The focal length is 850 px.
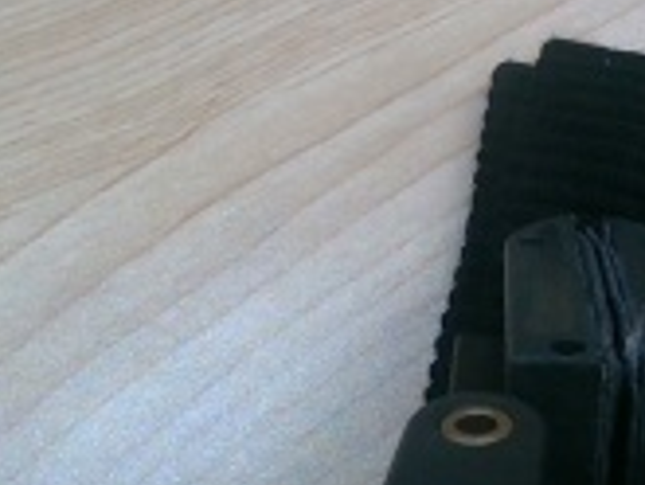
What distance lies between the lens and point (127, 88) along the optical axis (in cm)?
15.1

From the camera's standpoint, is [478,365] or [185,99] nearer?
[478,365]

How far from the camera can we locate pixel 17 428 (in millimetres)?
126

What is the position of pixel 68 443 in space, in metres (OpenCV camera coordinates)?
(-0.033, 0.027, 0.124)

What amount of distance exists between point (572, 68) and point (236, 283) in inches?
2.27

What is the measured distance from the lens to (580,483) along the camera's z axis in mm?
75

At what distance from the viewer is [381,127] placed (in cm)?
13.7

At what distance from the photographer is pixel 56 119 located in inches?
5.91

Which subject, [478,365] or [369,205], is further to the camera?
[369,205]

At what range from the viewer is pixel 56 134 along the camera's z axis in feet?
0.488

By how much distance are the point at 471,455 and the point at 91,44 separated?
115mm

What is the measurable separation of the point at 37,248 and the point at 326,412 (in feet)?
0.173

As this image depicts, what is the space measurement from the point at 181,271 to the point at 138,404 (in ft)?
0.067

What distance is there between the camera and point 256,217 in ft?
0.439

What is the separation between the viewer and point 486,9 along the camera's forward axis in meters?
0.144

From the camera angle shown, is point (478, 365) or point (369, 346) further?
point (369, 346)

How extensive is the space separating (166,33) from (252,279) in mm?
51

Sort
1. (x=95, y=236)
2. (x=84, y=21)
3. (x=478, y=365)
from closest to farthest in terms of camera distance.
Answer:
(x=478, y=365)
(x=95, y=236)
(x=84, y=21)

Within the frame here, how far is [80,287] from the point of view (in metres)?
0.135

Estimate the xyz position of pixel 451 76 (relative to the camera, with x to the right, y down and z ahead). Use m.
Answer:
(0.021, -0.027, 0.139)

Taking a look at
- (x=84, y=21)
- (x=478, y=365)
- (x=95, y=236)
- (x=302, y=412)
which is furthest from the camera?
(x=84, y=21)

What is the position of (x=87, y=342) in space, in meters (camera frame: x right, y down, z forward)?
(-0.032, 0.014, 0.130)

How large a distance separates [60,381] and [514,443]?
0.080 meters
